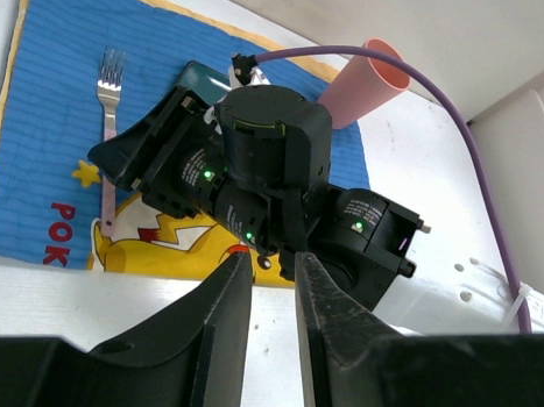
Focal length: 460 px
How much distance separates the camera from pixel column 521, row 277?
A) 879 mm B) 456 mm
A)
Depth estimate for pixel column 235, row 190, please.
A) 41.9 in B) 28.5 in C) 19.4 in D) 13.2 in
D)
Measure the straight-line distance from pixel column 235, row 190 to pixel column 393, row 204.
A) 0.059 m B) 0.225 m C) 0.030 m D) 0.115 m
D)
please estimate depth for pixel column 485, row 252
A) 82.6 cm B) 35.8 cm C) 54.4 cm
A)
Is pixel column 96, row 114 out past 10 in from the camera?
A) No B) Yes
B)
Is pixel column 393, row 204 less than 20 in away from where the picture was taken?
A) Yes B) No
A)
